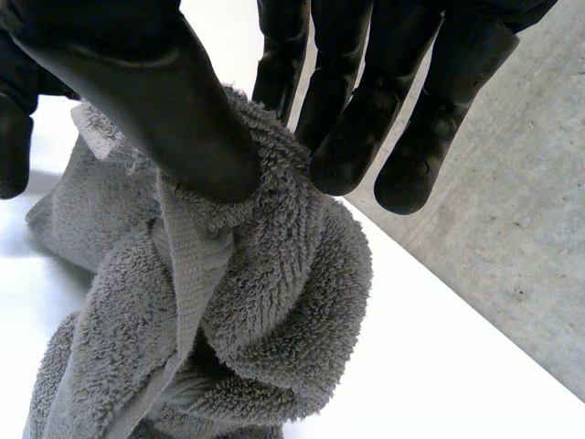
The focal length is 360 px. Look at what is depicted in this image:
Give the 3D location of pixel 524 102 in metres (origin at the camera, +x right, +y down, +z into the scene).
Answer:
(0.406, -0.197, 0.617)

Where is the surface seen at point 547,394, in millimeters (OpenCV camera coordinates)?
(385, 265, 530)

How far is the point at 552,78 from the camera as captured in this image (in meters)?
0.59

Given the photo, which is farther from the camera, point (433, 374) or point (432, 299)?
point (432, 299)

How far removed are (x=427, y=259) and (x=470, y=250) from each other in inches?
3.31

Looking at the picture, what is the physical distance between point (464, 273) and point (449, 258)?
0.04 metres

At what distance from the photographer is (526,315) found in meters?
0.61

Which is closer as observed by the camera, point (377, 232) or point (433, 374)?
point (433, 374)

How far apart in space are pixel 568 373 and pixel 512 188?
31.3 centimetres

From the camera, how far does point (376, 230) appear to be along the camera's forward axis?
30.29 inches

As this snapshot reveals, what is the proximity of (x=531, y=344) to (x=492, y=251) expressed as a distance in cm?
16.6

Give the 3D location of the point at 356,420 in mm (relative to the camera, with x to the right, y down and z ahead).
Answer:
(61, 184, 323)

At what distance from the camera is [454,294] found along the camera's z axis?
68.3 cm

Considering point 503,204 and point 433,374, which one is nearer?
point 433,374

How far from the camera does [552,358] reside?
592mm

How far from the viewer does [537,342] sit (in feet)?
1.99

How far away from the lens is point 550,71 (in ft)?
1.95

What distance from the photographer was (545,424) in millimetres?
458

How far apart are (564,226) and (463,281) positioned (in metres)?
0.19

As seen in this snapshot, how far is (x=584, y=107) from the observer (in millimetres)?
565

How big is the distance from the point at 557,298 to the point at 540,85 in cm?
35.7
